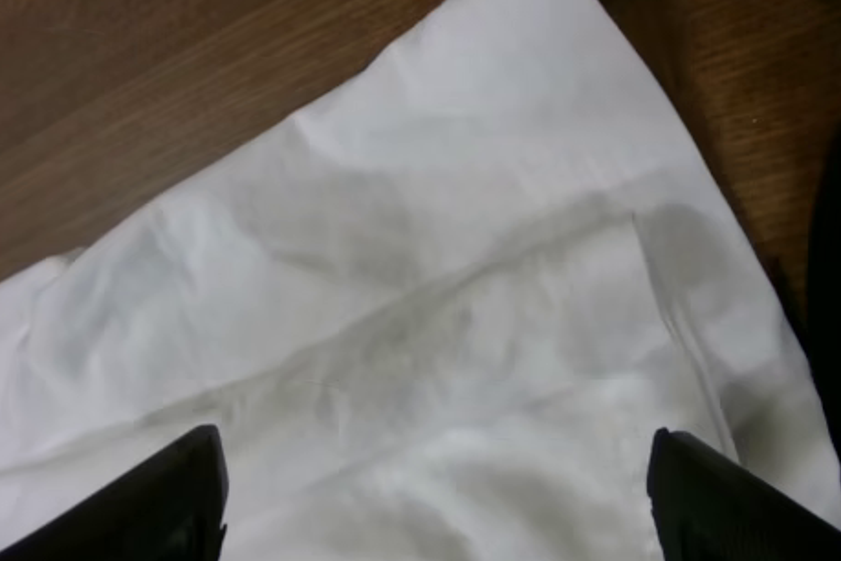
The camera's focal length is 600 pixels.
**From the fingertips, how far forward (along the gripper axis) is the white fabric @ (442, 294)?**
0.083 metres

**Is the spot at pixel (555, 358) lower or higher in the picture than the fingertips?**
higher

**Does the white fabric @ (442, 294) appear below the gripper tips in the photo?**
no

